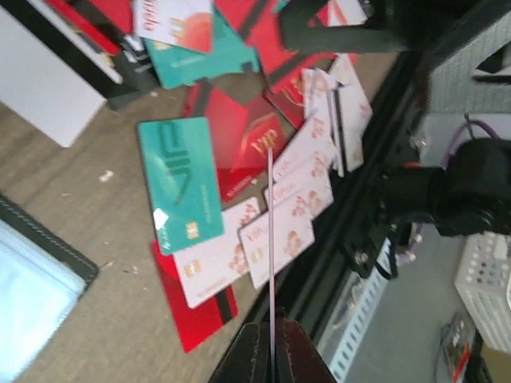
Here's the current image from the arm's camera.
Query: Relative to the teal chip card near column 176, row 145, where is the white card near column 207, row 267 along the camera's left/right, up/down and forward/back axes?
Result: 17 mm right, 84 mm down, 23 mm forward.
Query: the move from the teal chip card near column 176, row 145 to the red card near column 198, row 323 in camera left/right, up/down, forward/back?
Result: 11 mm right, 123 mm down, 19 mm forward.
